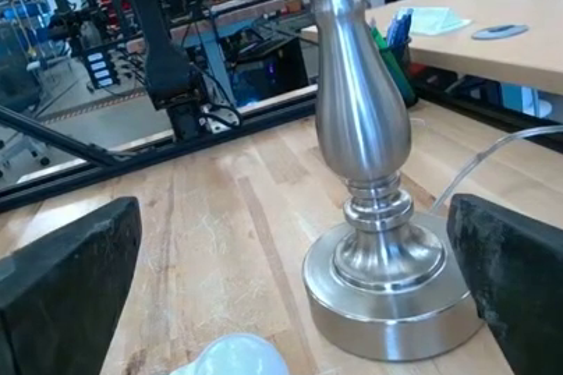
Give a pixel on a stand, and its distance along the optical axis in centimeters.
(365,162), 27cm
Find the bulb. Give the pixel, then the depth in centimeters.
(226,371), 24cm
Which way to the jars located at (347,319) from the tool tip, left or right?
not in the image
